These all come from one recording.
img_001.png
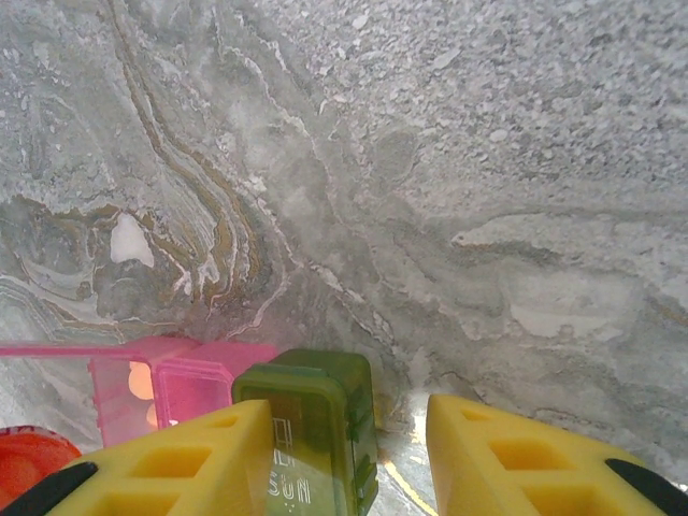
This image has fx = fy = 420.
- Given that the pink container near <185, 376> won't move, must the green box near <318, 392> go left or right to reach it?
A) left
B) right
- A) left
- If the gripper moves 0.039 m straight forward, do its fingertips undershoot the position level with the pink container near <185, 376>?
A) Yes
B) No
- B) No
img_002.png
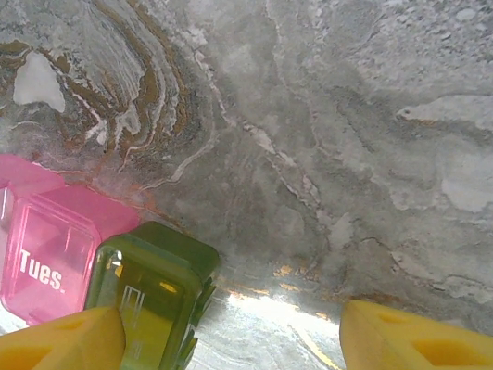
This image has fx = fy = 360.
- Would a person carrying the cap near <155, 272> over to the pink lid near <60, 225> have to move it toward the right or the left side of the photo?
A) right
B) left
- B) left
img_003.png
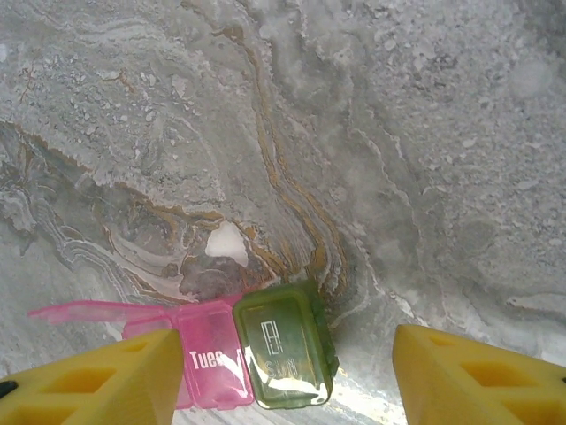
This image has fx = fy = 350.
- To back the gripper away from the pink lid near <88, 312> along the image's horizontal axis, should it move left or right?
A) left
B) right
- B) right
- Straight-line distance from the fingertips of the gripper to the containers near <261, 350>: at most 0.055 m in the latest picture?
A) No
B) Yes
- B) Yes
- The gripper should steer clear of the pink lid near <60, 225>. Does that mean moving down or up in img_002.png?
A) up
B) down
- B) down
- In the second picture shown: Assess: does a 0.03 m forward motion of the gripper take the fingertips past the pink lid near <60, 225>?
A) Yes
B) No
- A) Yes
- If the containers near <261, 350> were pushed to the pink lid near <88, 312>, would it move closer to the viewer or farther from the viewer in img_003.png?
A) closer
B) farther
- B) farther
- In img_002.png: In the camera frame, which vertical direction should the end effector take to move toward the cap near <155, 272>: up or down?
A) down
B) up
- B) up
